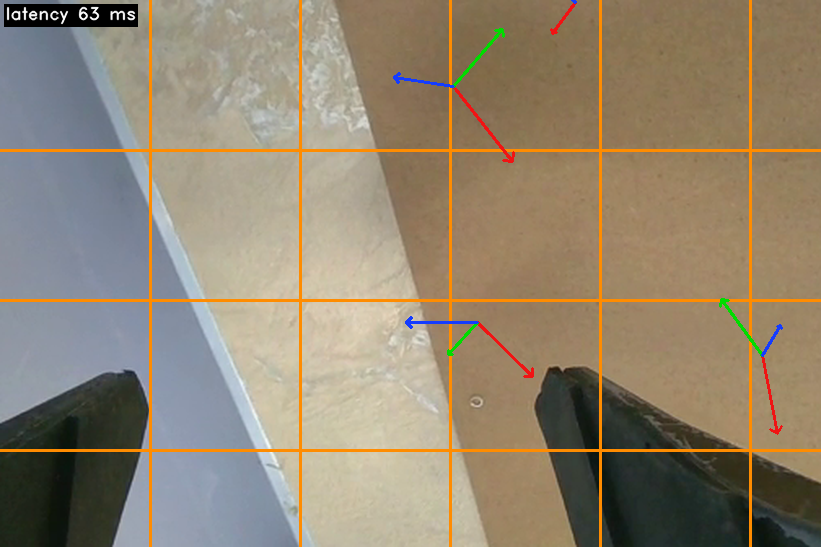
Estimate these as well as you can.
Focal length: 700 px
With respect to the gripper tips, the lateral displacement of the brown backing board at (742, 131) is 10.7 centimeters to the right.
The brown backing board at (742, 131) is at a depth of 19.2 centimeters.
